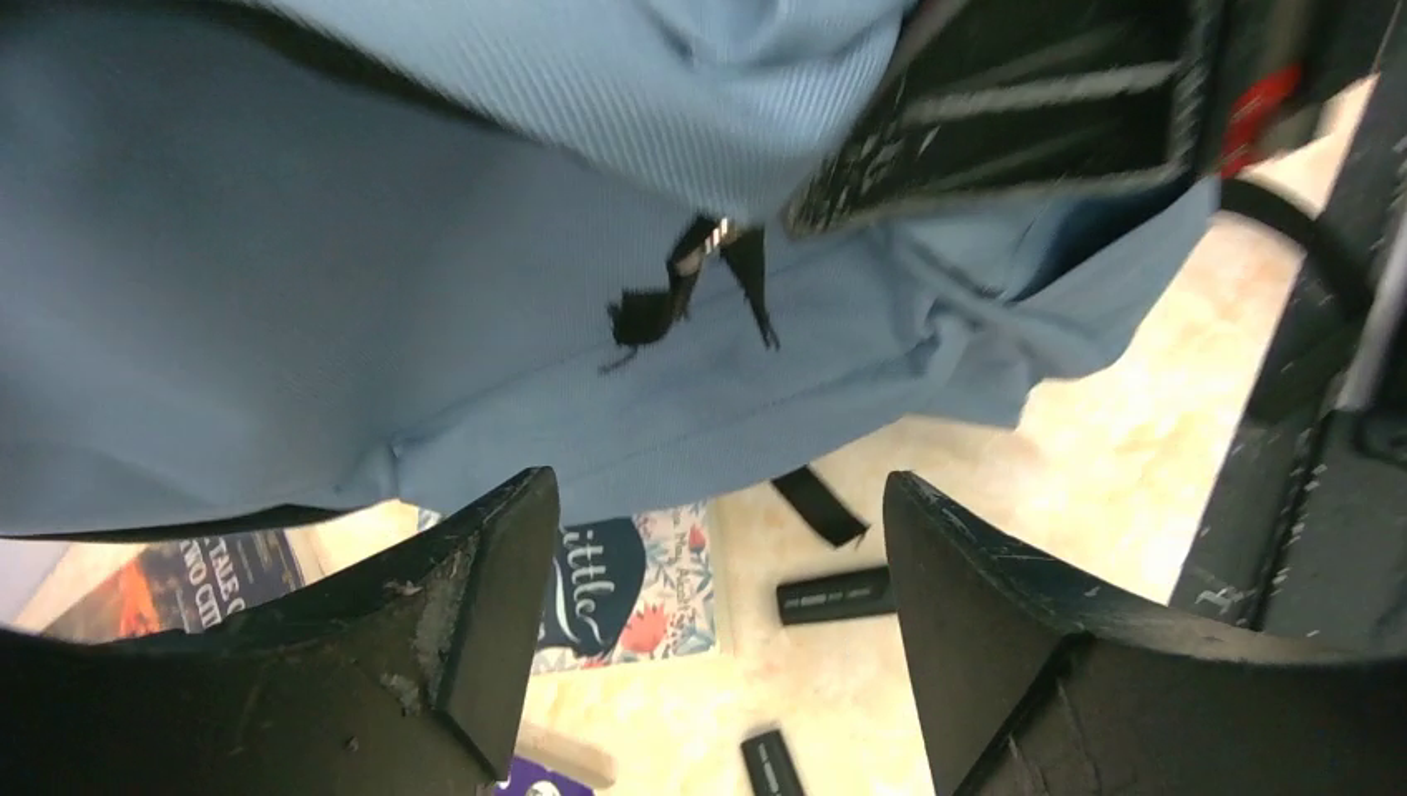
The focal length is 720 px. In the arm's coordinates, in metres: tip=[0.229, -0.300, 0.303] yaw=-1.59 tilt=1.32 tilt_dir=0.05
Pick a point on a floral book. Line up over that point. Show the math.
Floral book: at (639, 581)
Going straight down, the gripper lands at: (851, 643)
Error right in the picture ≈ -0.121 m
Error up in the picture ≈ 0.038 m
Picture right, in the arm's axes = (cos(yaw), sin(yaw)) = (cos(-1.59), sin(-1.59)) = (-0.019, -1.000)
Picture up, in the arm's axes = (-sin(yaw), cos(yaw)) = (1.000, -0.019)
Move = error right × picture right + error up × picture up = -0.121 × (-0.019, -1.000) + 0.038 × (1.000, -0.019) = (0.040, 0.120) m
New position = tip + move = (0.229, -0.300) + (0.040, 0.120) = (0.269, -0.180) m
Distance to move = √(0.040² + 0.120²) = 0.126 m
Lined up before moving (within 0.02 m)? 0.126 ≥ 0.02, so no
